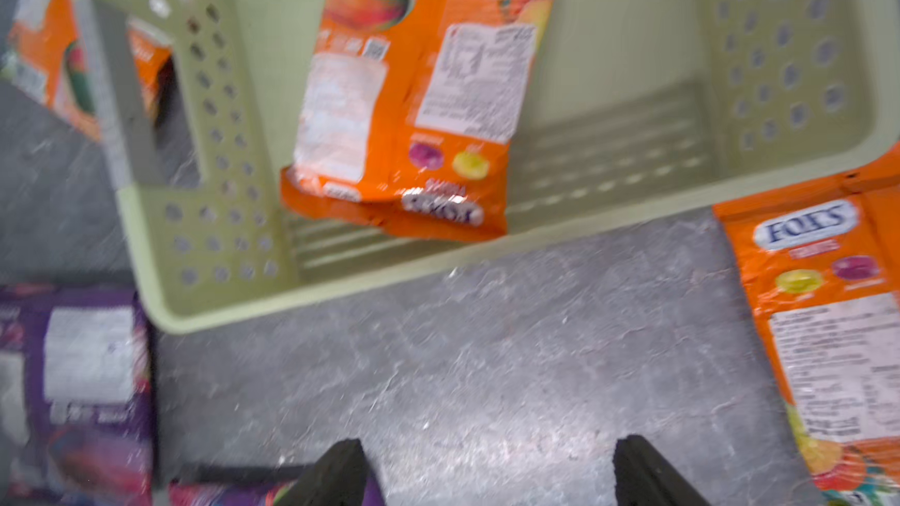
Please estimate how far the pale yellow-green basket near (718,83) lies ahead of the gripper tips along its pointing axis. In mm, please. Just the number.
144

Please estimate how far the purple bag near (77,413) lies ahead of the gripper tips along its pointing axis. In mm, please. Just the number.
108

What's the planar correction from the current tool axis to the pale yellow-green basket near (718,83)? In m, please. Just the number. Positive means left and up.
[-0.120, 0.088]

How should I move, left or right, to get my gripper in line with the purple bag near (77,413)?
left

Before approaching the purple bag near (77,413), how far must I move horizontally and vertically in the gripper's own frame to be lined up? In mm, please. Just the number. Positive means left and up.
[286, -102]

